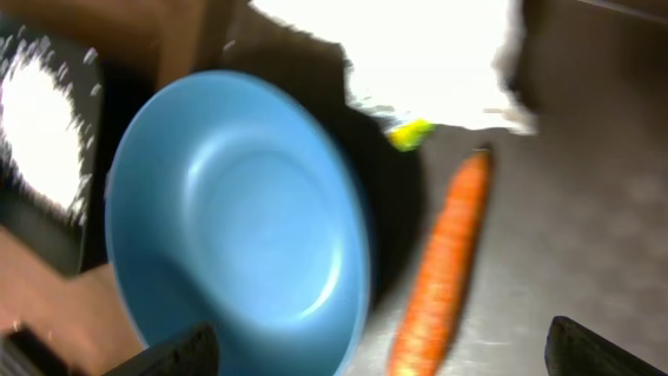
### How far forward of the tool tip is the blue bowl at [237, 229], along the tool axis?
0.167 m

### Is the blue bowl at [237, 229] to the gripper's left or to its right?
left

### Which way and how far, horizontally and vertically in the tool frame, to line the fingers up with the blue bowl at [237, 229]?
left: 0.097 m; down: 0.053 m

